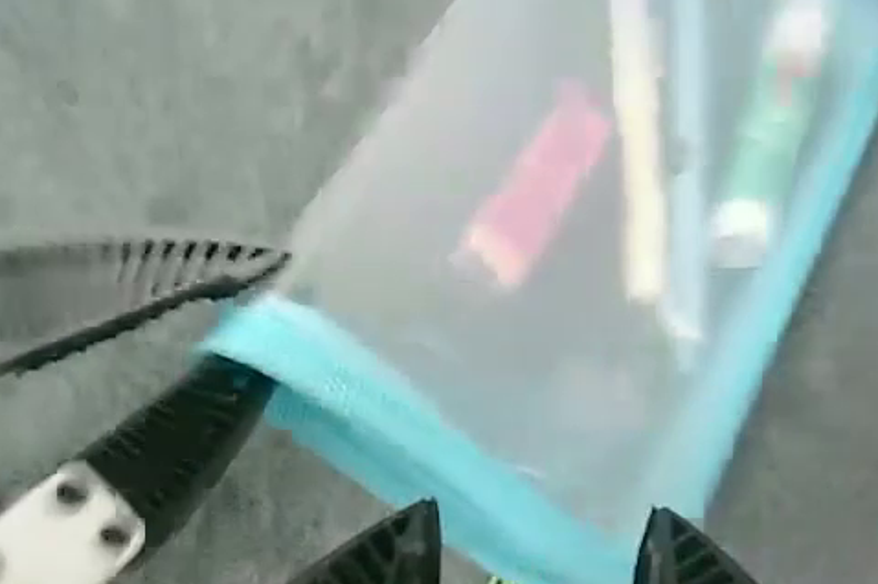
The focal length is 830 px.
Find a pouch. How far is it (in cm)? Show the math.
Position in the image: (590, 235)
Edges: (396, 89), (770, 361)
Size in the image = √((770 - 396)² + (361 - 89)²) = 462 px
Actual size ≈ 14.7 cm
Distance = focal length · actual size / size in the image = 830 · 14.7 / 462 = 26.4 cm
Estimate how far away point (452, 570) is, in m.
0.275
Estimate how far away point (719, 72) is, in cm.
26.6
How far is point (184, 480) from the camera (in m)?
0.165
